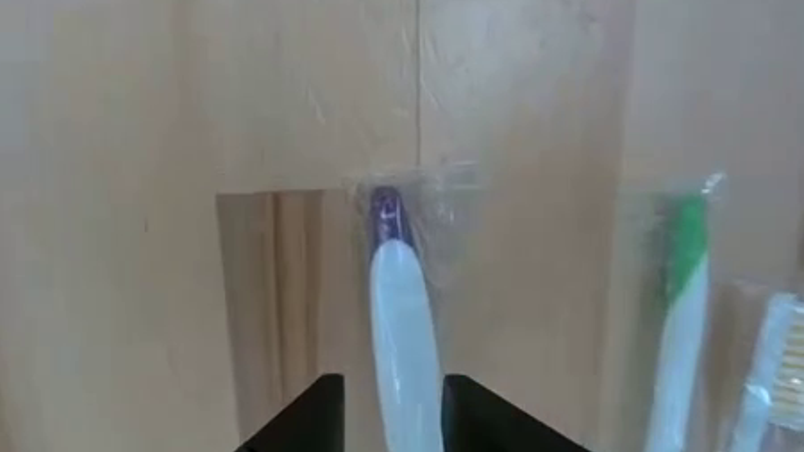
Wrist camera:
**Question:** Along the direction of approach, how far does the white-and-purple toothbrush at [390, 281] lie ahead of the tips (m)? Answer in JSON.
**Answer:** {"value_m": 0.022}

